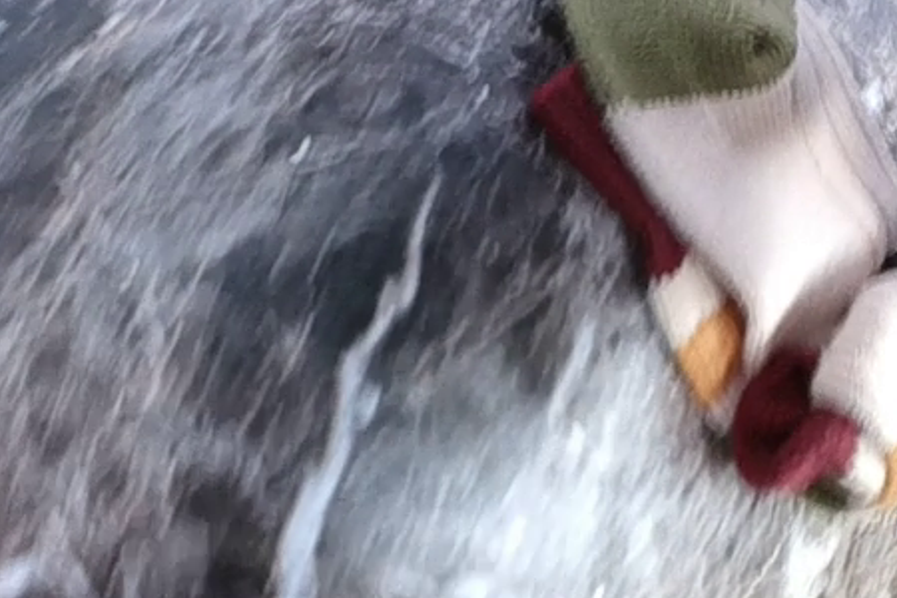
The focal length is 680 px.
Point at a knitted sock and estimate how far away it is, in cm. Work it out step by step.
Position in the image: (698, 319)
Edge pixels: (557, 75), (732, 381)
Apparent size = √((732 − 557)² + (381 − 75)²) = 353 px
True size ≈ 6.3 cm
Distance from the camera = focal length × true size / apparent size = 680 × 6.3 / 353 = 12.1 cm
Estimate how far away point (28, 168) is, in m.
0.082
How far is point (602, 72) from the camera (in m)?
0.111
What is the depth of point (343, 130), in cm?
10.2
